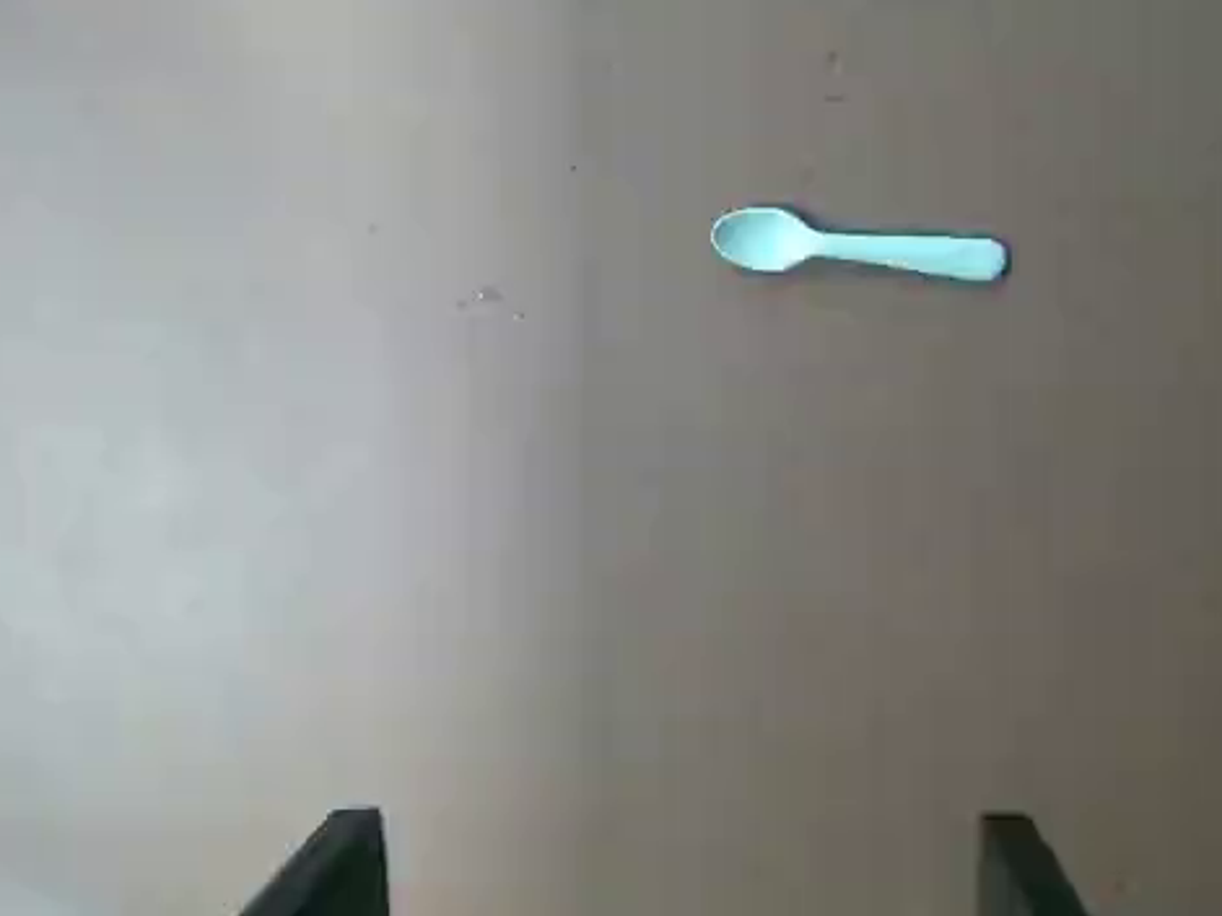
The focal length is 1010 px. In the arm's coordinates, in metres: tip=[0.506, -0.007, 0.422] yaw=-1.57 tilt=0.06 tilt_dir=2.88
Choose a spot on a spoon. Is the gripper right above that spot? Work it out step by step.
Spoon: at (769, 240)
Going straight down, the gripper lands at: (744, 441)
Offset right in the picture ~ 0.014 m
Offset up in the picture ~ 0.110 m
Picture right, in the arm's axes = (cos(yaw), sin(yaw)) = (cos(-1.57), sin(-1.57)) = (0.001, -1.000)
Picture up, in the arm's axes = (-sin(yaw), cos(yaw)) = (1.000, 0.001)
Move = offset right * picture right + offset up * picture up = 0.014 * (0.001, -1.000) + 0.110 * (1.000, 0.001) = (0.110, -0.014) m
New position = tip + move = (0.506, -0.007) + (0.110, -0.014) = (0.616, -0.021) m
Length of the move = sqrt(0.110**2 + (-0.014)**2) = 0.111 m
Lined up (within 0.02 m)? 0.111 >= 0.02, so no
